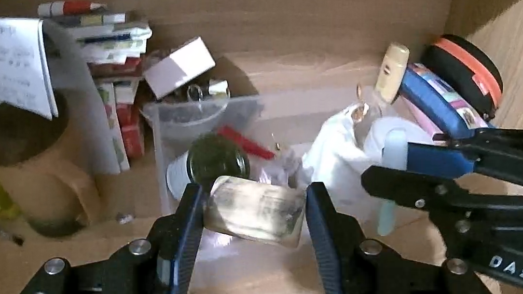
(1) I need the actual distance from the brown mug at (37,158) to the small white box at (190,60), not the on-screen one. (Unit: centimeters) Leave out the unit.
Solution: 17.7
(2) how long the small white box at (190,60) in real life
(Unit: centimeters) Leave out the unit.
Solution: 7.0
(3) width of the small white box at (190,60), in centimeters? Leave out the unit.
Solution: 3.4
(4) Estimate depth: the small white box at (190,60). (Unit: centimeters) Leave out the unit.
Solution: 29.3
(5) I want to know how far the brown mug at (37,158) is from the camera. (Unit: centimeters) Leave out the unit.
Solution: 16.6
